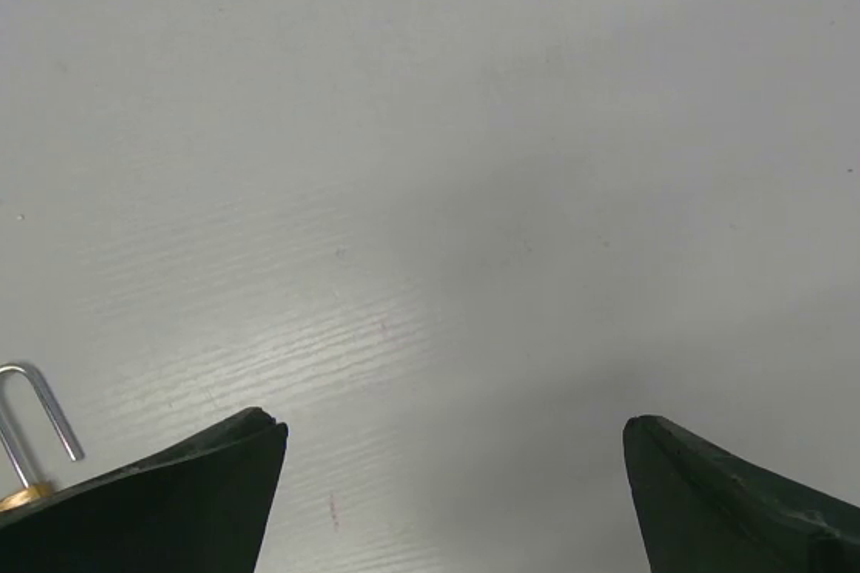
If the gripper moves 2 centimeters in the direction it points, is it still short of the brass padlock at [11, 445], or not? (yes/no) -> yes
Do I correct left or right to get aligned with the brass padlock at [11, 445]? -> left
